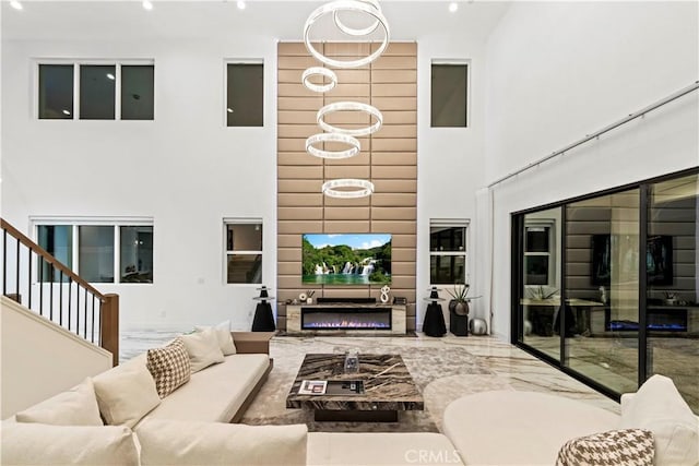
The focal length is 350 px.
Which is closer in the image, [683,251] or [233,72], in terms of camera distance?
[683,251]

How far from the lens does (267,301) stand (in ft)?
21.1

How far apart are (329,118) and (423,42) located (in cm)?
236

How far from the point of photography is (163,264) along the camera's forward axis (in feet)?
22.1

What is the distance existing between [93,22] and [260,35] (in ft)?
9.65

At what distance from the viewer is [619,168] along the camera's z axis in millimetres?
3498

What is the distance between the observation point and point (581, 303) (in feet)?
13.8

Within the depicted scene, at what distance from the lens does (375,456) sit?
1.85m

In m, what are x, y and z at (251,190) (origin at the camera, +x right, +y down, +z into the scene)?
(-1.88, -0.82, 6.79)

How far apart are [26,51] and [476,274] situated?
9737 mm

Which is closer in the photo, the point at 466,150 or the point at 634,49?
the point at 634,49

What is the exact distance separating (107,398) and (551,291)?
506 centimetres

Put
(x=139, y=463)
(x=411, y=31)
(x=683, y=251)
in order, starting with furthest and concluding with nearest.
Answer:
(x=411, y=31), (x=683, y=251), (x=139, y=463)

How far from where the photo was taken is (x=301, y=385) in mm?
2965

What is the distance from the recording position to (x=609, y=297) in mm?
3756

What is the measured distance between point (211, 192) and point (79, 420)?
5.44 m

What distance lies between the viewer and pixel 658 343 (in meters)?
3.17

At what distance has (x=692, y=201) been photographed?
289cm

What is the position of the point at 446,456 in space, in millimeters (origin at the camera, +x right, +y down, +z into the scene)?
(517, 1198, 1888)

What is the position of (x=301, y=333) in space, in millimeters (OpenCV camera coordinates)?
(-850, 1799, 6312)

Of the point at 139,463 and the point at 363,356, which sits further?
the point at 363,356

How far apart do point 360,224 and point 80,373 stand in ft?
15.6

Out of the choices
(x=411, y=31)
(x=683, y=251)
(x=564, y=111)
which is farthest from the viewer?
(x=411, y=31)
